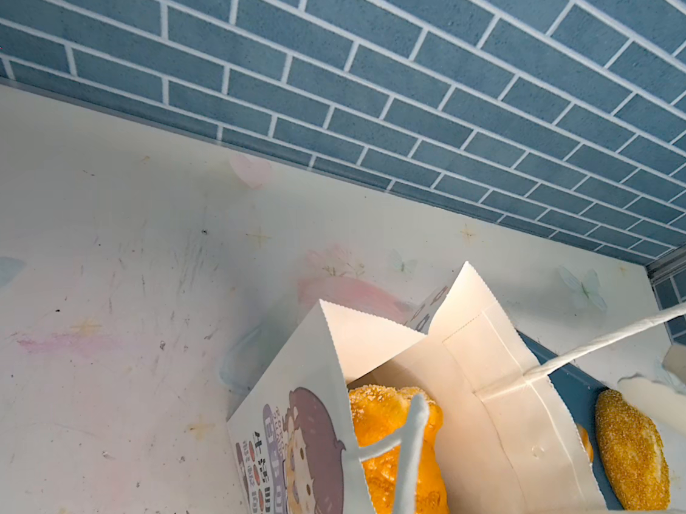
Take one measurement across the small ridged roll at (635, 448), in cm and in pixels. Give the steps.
Actual size ≈ 8.0 cm
Edge pixels: (601, 457), (662, 443)
Apparent size = √((662 - 601)² + (457 - 443)²) = 63 px
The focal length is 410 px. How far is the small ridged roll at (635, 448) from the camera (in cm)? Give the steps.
Distance = focal length · actual size / apparent size = 410 · 8.0 / 63 = 52.1 cm
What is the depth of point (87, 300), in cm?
38.0
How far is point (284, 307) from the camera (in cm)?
46.7
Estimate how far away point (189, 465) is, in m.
0.364
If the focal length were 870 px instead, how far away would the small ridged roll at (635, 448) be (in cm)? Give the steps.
Distance = focal length · actual size / apparent size = 870 · 8.0 / 63 = 110.5 cm
